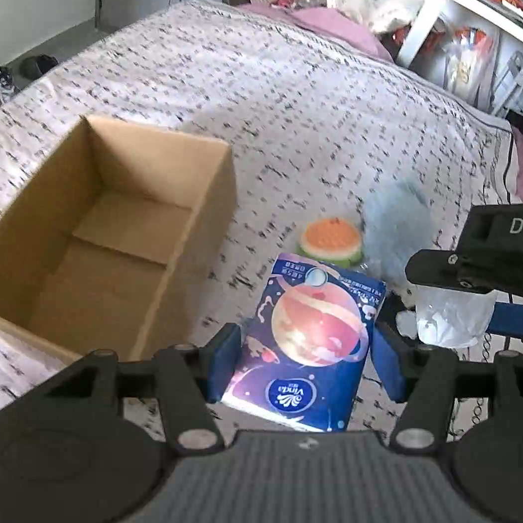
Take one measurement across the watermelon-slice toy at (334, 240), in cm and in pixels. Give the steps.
Real size: about 5.7 cm
Edge pixels: (303, 232), (361, 248)
Size in pixels = sqrt((361 - 303)^2 + (248 - 232)^2) = 60 px
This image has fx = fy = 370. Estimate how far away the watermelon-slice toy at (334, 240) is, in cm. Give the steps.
Depth = focal length * real size / size in pixels = 370 * 5.7 / 60 = 35.1 cm
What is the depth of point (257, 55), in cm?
58.2
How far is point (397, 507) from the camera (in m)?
0.04
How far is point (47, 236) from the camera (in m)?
0.27
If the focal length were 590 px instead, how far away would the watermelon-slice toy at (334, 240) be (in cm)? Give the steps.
Depth = focal length * real size / size in pixels = 590 * 5.7 / 60 = 56.0 cm
